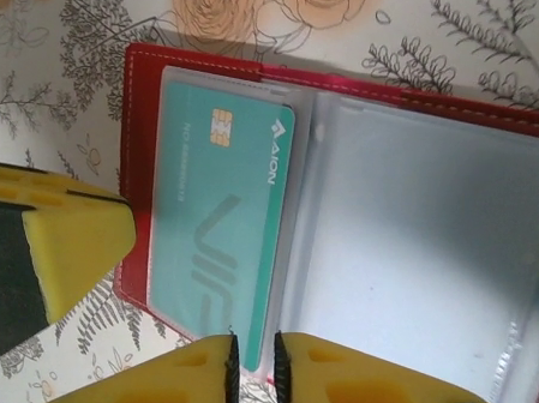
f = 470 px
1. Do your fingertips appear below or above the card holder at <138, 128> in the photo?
Below.
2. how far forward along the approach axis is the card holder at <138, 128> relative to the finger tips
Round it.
4 inches.
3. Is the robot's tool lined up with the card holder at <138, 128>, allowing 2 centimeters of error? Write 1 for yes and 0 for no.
0
